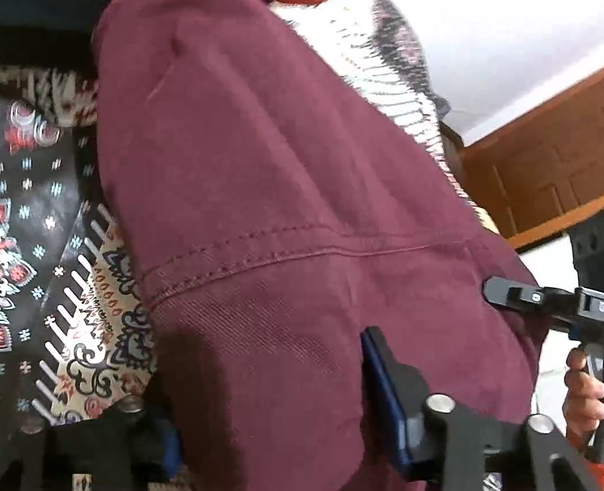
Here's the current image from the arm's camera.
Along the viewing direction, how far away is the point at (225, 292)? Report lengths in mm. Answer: about 84 mm
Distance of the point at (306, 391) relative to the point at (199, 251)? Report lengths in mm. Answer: about 44 mm
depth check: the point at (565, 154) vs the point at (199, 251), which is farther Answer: the point at (565, 154)
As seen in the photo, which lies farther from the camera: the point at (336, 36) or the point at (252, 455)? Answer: the point at (336, 36)
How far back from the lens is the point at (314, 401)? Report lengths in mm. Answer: about 82 mm
